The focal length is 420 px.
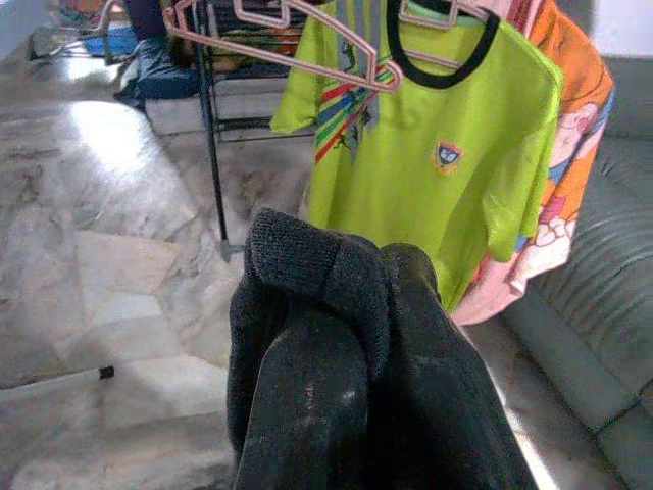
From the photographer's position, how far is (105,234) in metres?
1.180

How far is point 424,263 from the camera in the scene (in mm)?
94

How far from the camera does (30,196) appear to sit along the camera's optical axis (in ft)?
4.178

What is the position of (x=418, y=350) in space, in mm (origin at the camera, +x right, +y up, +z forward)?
(13, -16, 64)

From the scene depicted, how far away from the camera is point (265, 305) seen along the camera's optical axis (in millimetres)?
78

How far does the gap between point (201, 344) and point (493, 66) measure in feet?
2.623

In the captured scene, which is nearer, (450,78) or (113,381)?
(450,78)

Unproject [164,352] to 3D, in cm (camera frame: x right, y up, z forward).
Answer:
(-37.3, -24.5, 93.1)

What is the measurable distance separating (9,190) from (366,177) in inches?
47.90

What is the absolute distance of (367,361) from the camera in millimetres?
67

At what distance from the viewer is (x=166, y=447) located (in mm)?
794

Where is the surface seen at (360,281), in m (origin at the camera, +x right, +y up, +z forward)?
(0.005, -0.006, 0.067)

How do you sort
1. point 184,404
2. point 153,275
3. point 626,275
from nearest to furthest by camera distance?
point 626,275 < point 184,404 < point 153,275

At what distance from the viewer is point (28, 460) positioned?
0.763 metres

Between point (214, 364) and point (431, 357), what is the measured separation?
36.78 inches

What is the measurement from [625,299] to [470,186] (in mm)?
305

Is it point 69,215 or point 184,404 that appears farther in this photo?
point 69,215

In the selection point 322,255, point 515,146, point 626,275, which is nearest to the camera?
point 322,255

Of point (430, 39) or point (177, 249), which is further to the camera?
point (177, 249)

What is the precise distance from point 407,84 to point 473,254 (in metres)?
0.284

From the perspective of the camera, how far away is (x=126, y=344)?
3.078 ft

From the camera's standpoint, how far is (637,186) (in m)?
0.846

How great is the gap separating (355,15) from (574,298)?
58.5 centimetres
